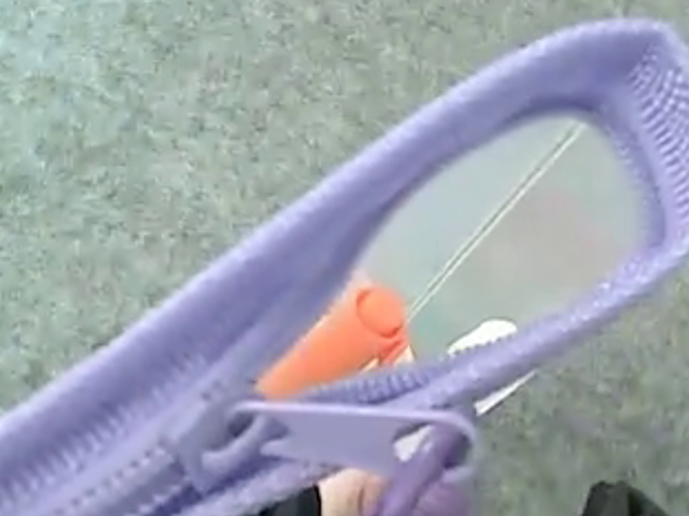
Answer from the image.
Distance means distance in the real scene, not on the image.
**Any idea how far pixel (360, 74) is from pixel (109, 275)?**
11.8 cm.

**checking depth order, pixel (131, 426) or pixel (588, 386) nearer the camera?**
Pixel (131, 426).

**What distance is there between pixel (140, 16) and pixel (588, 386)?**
21.1 cm.

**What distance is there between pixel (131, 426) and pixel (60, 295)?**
25.1 cm.

